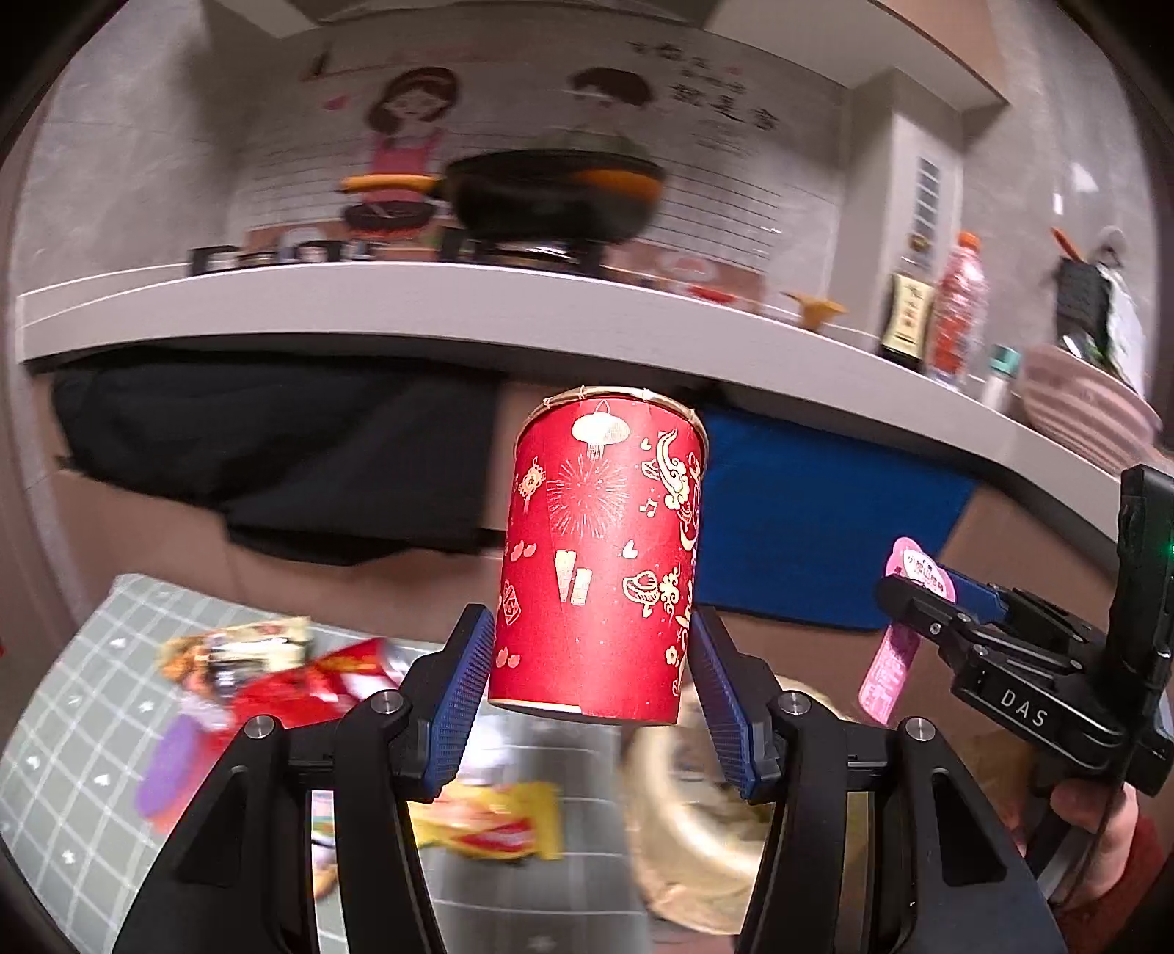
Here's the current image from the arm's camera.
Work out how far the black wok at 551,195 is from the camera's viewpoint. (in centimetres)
43.2cm
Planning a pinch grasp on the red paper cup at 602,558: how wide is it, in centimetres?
4.8cm
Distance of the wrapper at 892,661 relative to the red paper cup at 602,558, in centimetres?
15.9cm
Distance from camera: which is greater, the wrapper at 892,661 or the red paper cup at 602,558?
The wrapper
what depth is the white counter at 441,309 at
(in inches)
10.9in
